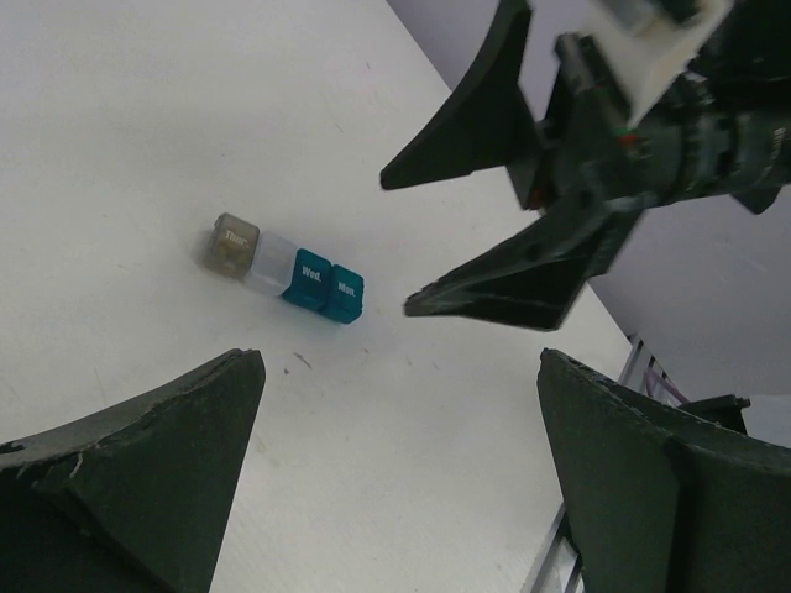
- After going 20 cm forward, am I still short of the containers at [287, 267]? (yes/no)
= no
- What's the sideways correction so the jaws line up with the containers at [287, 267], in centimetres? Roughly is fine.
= left 8
